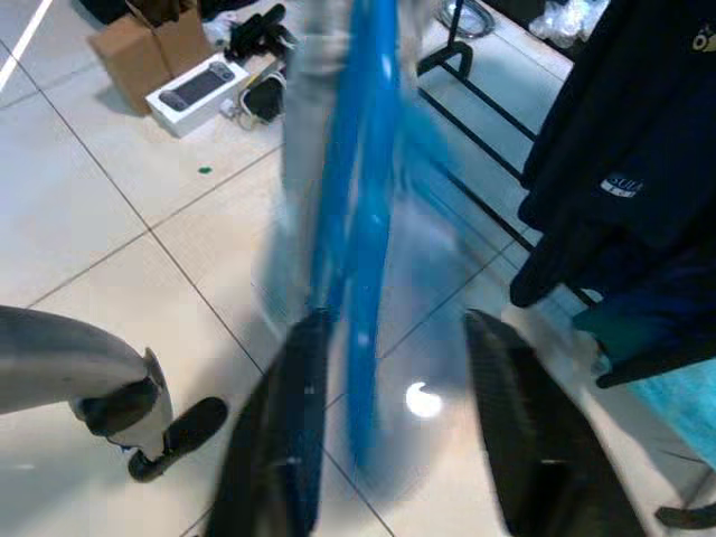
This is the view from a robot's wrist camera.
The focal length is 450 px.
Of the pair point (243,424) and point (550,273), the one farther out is point (550,273).
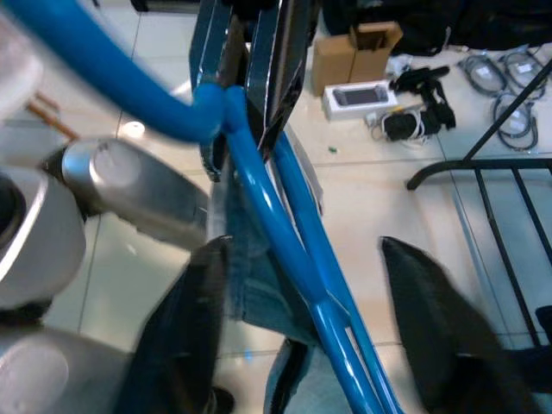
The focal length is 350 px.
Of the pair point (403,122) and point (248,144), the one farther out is point (403,122).
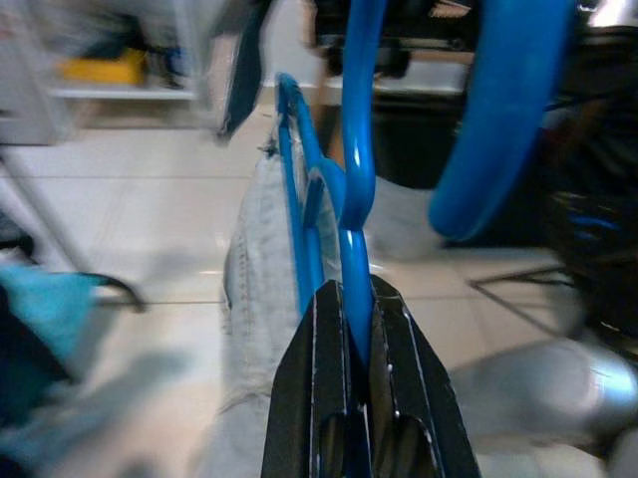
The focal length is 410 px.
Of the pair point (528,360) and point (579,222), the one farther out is point (579,222).
